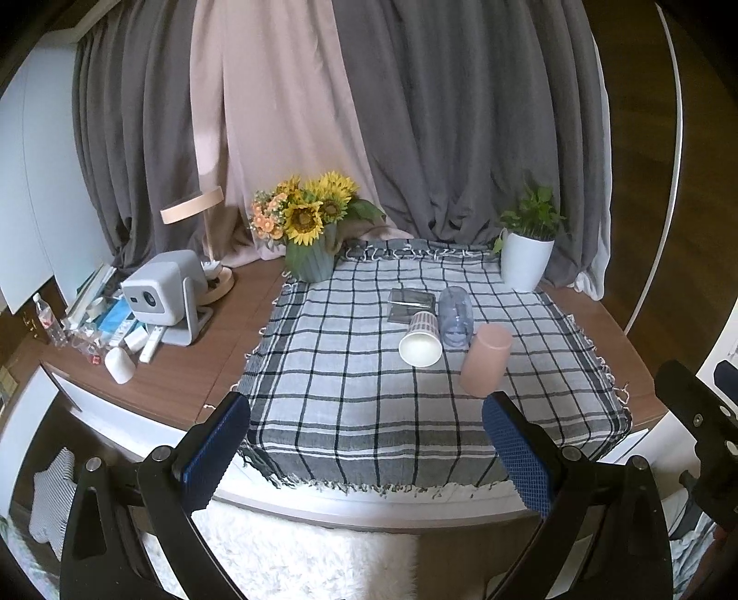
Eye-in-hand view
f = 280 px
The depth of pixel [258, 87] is 0.55 metres.
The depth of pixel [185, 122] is 0.60 metres.
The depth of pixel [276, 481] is 0.51 metres.
